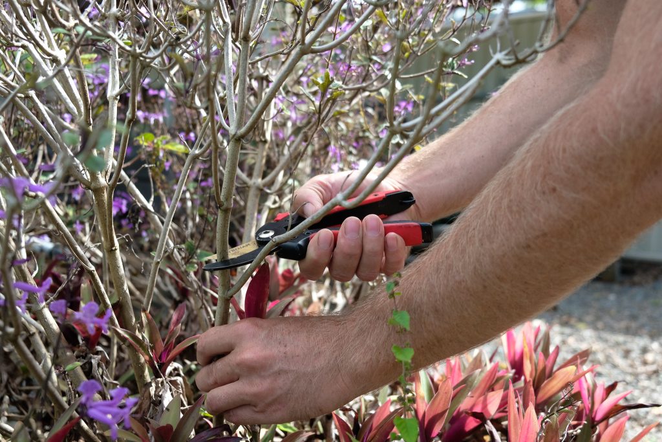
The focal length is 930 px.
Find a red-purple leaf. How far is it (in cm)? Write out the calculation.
Position in the image: (257, 294)
Edge pixels: (253, 316), (265, 263)
Apparent span = sqrt((265 - 253)^2 + (316 - 263)^2) = 54 px
Actual span ≈ 4.6 cm
Distance = focal length * actual span / apparent span = 930 * 4.6 / 54 = 79.2 cm
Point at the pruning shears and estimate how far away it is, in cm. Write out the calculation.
Position in the image: (328, 222)
Edge pixels: (202, 268), (429, 224)
Apparent span = sqrt((429 - 202)^2 + (268 - 224)^2) = 231 px
Actual span ≈ 20.4 cm
Distance = focal length * actual span / apparent span = 930 * 20.4 / 231 = 82.1 cm
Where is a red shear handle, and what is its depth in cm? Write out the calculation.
Position in the image: (402, 230)
Edge pixels: (310, 235), (431, 232)
Apparent span = sqrt((431 - 310)^2 + (235 - 232)^2) = 121 px
Actual span ≈ 10.4 cm
Distance = focal length * actual span / apparent span = 930 * 10.4 / 121 = 79.9 cm
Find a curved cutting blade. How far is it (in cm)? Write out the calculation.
Position in the image: (238, 258)
Edge pixels: (203, 270), (277, 247)
Apparent span = sqrt((277 - 203)^2 + (270 - 247)^2) = 77 px
Actual span ≈ 6.3 cm
Distance = focal length * actual span / apparent span = 930 * 6.3 / 77 = 76.1 cm
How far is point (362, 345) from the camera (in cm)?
71.6
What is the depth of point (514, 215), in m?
0.666
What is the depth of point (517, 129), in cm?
90.6
